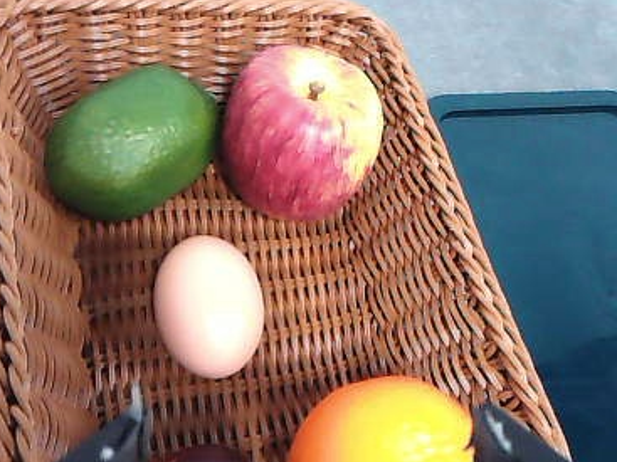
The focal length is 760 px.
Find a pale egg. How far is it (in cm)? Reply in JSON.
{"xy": [209, 306], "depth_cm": 29.6}
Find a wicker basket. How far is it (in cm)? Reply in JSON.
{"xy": [27, 348], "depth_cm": 25.4}
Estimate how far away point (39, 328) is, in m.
0.270
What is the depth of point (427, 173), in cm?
34.4
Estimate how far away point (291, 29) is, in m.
0.372
